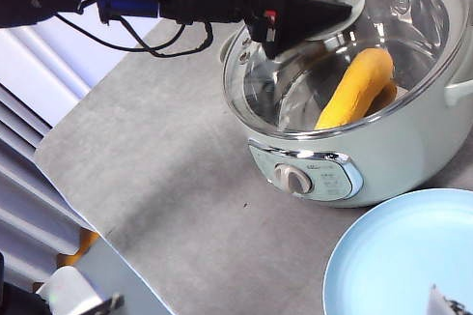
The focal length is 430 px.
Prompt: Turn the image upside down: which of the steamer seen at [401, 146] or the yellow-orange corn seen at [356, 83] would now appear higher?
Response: the steamer

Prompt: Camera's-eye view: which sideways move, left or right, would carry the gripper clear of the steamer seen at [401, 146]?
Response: left

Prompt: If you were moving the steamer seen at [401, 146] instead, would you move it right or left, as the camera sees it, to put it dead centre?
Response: left

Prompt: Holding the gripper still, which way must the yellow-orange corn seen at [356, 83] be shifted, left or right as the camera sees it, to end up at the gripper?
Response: left

